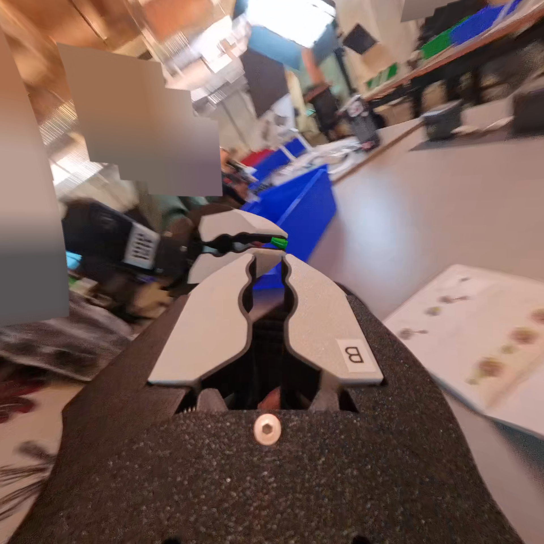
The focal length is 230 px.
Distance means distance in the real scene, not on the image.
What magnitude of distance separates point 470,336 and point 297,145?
1645 millimetres

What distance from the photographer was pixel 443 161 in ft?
1.434

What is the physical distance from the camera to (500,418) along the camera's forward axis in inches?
5.46

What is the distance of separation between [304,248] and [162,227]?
0.771 m

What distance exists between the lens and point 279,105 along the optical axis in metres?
1.038

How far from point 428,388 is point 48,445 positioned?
0.691ft

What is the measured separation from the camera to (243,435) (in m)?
0.049

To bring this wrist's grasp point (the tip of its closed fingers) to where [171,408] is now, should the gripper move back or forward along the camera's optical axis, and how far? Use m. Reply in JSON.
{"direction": "back", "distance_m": 0.088}

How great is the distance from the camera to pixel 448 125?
0.488m

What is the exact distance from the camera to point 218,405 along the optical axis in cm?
5.7

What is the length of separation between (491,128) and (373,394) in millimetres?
606

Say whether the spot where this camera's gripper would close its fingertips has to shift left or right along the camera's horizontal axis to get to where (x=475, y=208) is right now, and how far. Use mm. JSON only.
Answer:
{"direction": "right", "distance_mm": 268}

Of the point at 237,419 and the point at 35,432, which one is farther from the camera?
the point at 35,432

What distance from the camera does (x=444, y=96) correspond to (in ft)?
6.646

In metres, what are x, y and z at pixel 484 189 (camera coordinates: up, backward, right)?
(0.113, -0.316, 0.294)

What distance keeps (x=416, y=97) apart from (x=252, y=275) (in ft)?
9.551

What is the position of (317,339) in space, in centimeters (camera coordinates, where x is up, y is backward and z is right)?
(-2.2, -7.6, 1.5)

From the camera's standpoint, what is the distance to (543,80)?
33.3 cm

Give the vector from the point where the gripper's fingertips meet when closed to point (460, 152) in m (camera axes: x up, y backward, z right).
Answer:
(0.218, -0.285, 0.357)

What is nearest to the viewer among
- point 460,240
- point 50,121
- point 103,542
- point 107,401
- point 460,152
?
point 103,542

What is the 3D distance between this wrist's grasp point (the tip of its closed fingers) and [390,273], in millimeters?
211

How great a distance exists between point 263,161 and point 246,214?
1.423 meters

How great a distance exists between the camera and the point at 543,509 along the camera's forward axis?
11.6 cm

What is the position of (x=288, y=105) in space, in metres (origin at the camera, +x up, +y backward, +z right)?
(0.728, -1.000, 0.071)

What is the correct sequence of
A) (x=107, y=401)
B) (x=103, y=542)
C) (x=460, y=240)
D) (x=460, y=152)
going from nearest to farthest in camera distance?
(x=103, y=542) → (x=107, y=401) → (x=460, y=240) → (x=460, y=152)

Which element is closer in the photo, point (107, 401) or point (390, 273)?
point (107, 401)

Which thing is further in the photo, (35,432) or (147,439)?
(35,432)
